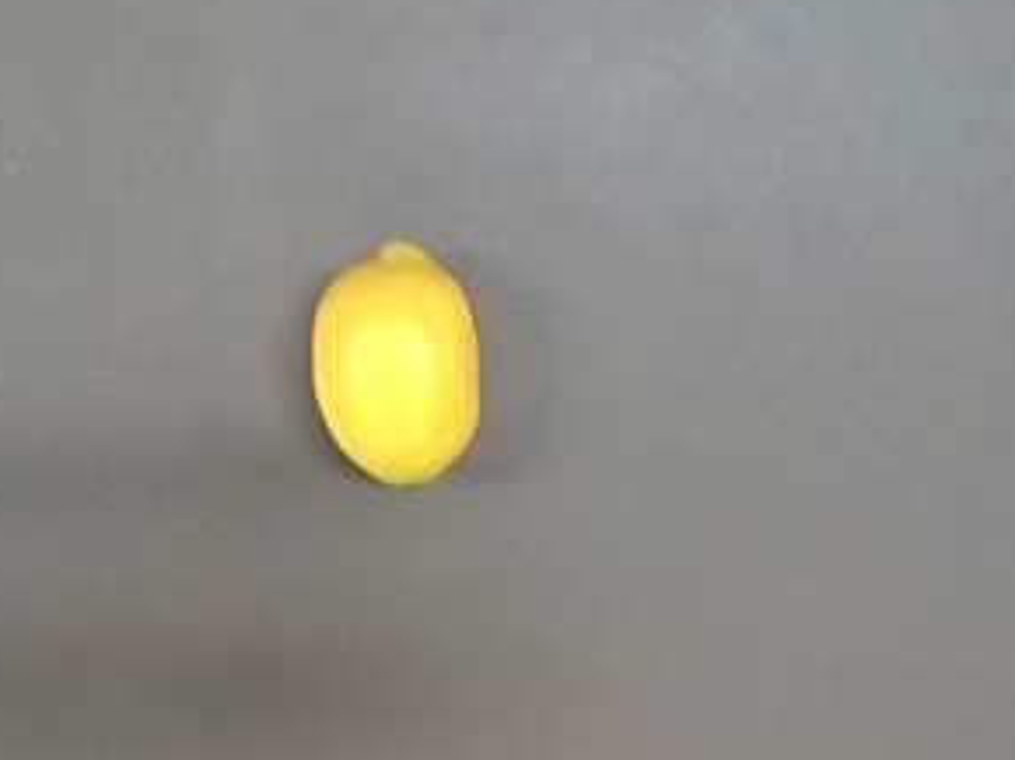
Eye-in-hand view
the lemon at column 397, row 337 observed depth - 48.6 cm.
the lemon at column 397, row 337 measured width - 6.0 cm.
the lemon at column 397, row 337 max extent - 9.1 cm.
